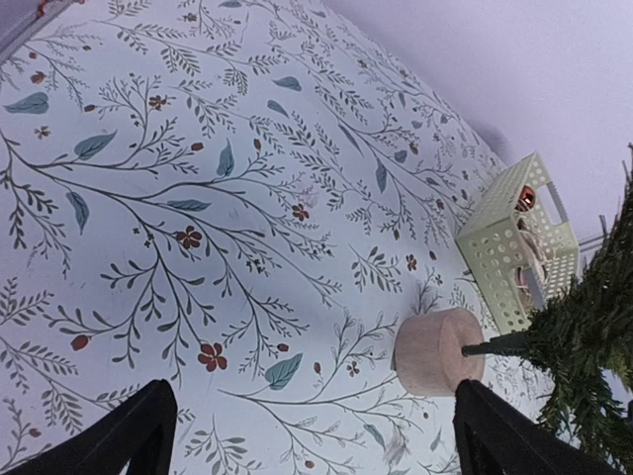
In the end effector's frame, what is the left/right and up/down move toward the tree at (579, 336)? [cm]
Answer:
right 14.6 cm and down 2.5 cm
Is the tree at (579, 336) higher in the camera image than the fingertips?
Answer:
yes
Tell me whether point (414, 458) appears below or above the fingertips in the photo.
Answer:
below
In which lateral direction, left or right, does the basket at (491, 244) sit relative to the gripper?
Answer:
right
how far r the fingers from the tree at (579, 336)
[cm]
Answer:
around 15.3 cm
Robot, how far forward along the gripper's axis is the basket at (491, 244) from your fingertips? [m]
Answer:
around 0.247 m
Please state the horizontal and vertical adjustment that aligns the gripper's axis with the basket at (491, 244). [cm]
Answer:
right 20.0 cm and down 7.5 cm
